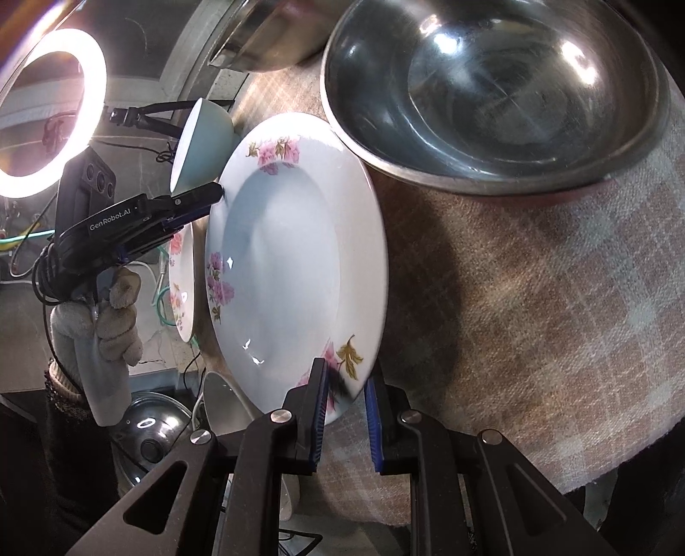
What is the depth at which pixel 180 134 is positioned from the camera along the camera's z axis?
267 millimetres

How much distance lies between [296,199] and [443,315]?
0.093 m

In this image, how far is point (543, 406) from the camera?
6.5 centimetres

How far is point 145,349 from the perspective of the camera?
441mm

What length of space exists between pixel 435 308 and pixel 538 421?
60 millimetres

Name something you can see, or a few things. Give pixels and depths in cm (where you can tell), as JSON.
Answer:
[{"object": "ring light", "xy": [51, 111]}, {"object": "pot lid", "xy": [150, 432], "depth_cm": 43.9}]

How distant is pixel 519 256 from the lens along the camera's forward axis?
7.0 centimetres

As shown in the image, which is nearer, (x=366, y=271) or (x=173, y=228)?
(x=366, y=271)

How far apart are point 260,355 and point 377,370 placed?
109mm

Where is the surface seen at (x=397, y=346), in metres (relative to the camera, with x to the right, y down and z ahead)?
(0.023, 0.021, 0.108)

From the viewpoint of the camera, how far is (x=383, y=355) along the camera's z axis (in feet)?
0.372

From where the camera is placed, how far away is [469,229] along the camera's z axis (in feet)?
0.266

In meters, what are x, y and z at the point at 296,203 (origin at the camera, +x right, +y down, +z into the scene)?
(-0.025, -0.049, 0.133)

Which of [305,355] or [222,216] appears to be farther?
[222,216]

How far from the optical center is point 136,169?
1.057ft

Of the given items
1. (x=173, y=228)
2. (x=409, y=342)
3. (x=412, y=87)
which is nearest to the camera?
(x=412, y=87)

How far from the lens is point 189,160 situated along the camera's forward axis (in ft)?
0.548

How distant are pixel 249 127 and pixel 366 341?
211mm
